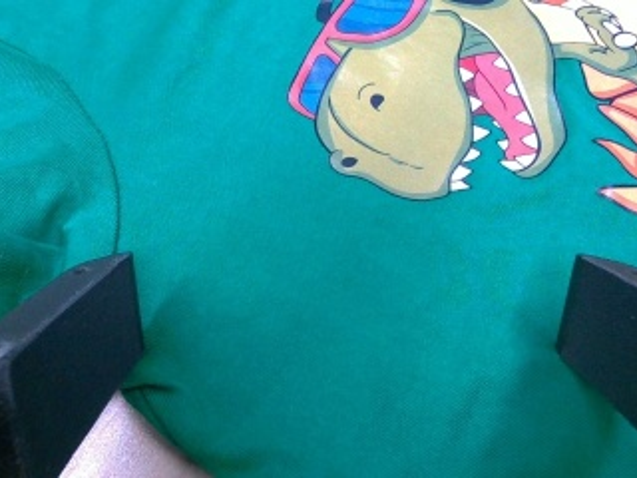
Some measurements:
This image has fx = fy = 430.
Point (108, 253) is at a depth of 91 millimeters.
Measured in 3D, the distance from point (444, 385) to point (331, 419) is 23 millimeters.
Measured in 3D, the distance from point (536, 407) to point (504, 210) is 41 millimeters.
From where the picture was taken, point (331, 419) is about 80 millimeters away.
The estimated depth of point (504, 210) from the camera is 97 millimeters.
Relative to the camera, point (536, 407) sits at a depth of 82 millimeters.
